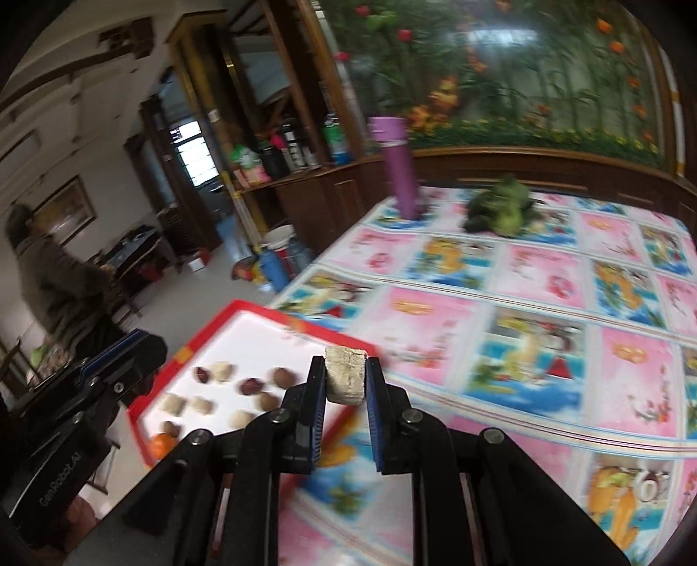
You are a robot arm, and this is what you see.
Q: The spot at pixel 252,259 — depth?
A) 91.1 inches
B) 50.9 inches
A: A)
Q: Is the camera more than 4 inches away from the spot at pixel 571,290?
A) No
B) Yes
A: B)
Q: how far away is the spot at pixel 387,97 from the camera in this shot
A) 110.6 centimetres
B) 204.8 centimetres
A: A)
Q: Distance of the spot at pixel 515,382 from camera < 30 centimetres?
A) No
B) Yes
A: B)
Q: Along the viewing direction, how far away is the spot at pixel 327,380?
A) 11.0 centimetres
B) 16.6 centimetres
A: A)
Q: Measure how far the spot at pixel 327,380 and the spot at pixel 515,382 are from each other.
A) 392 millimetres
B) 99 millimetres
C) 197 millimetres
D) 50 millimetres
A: C)
